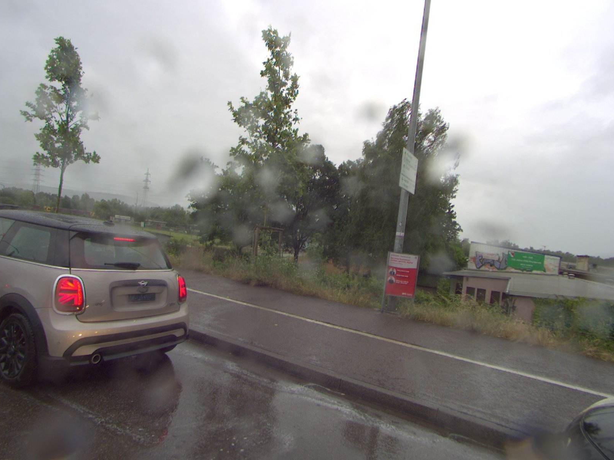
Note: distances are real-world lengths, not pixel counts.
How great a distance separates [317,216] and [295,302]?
38718 mm

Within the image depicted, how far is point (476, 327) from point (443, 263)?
4770 centimetres

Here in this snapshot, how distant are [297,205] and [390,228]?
10.9 m

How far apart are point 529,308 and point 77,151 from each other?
68.8 feet

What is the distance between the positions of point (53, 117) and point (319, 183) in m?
26.9

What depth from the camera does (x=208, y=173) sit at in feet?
139

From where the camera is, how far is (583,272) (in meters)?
49.9

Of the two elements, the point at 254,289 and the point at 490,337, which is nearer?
the point at 490,337

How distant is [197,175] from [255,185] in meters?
33.7

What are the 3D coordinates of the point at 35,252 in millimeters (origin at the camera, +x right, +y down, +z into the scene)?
(-2745, 213, 3685)

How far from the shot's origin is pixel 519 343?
6843 millimetres

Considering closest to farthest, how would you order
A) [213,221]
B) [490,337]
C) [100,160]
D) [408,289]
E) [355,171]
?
[490,337], [408,289], [100,160], [355,171], [213,221]

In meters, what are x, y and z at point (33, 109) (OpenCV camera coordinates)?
(-11.79, -5.02, 15.86)

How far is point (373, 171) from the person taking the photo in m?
35.3

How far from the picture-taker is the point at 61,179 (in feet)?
54.8

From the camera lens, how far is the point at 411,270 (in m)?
8.10

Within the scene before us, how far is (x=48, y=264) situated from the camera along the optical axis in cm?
370

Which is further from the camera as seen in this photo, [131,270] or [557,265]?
[557,265]

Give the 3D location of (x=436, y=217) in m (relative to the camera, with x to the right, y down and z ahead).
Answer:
(11.99, -1.13, 35.95)

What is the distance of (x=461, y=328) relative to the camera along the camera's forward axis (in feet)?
24.6

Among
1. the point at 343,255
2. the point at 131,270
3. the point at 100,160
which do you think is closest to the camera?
the point at 131,270

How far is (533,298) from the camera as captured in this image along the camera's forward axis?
16986 millimetres

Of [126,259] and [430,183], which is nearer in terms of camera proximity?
[126,259]
